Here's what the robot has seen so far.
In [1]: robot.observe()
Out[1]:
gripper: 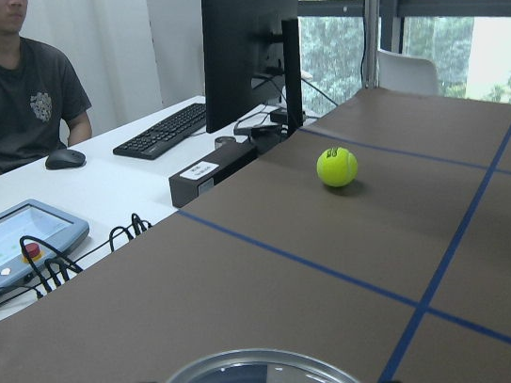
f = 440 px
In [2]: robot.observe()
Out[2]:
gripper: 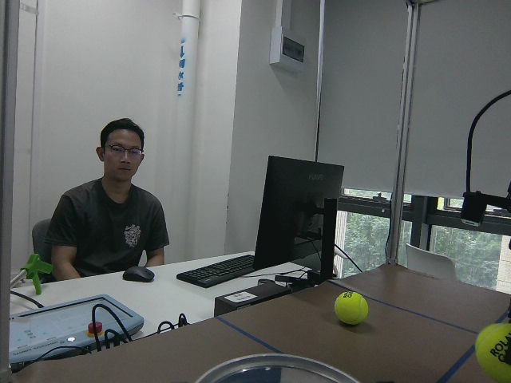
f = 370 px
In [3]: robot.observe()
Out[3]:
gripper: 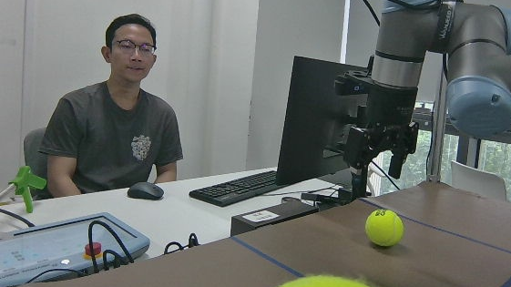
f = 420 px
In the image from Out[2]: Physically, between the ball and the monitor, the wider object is the monitor.
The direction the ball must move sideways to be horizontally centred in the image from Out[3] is left.
